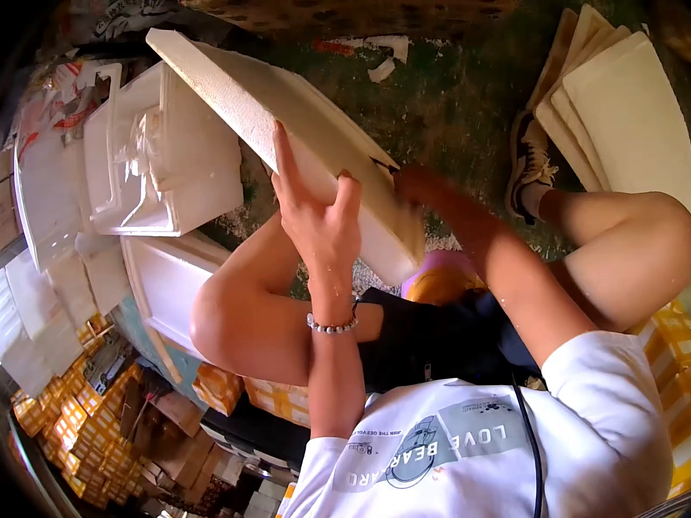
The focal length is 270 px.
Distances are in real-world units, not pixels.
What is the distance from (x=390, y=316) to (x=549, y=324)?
0.354 m

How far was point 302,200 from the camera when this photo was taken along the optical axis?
26.4 centimetres

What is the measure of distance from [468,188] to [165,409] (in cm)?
294.6

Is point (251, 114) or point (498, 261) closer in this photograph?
point (251, 114)

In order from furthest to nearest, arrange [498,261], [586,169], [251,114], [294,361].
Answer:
[586,169], [294,361], [498,261], [251,114]

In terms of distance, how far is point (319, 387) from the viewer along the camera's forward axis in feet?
1.051

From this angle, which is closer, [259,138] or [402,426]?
[259,138]

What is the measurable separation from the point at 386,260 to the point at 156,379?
2.683 metres

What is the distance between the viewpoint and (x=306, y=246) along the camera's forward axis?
0.923 feet

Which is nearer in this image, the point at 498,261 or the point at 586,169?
the point at 498,261

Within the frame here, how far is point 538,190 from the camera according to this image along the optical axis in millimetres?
457

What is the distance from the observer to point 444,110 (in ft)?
1.805

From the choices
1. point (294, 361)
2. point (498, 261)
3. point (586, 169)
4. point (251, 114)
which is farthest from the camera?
point (586, 169)

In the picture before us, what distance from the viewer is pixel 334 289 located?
28.8cm

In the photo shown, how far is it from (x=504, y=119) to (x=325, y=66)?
0.491m

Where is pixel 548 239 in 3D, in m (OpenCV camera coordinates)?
(0.585, -0.059, 0.600)

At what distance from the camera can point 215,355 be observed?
297 mm

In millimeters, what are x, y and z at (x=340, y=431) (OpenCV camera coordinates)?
(-11, 242, 315)

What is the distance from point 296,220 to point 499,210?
59.3cm

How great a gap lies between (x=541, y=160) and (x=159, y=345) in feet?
5.213

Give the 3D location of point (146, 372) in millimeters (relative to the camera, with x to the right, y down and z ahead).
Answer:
(-1938, 1066, 1827)

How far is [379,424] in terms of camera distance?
311 mm

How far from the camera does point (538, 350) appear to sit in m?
0.211
